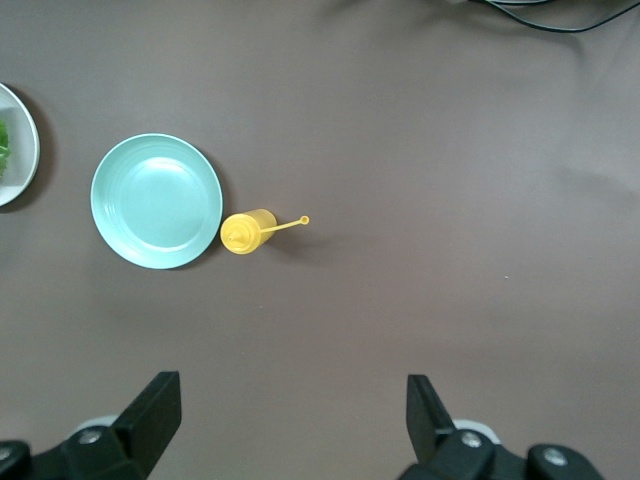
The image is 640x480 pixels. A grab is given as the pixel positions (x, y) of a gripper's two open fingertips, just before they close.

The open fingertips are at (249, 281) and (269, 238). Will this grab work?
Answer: No

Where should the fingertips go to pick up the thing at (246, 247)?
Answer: [[232, 206], [255, 259]]

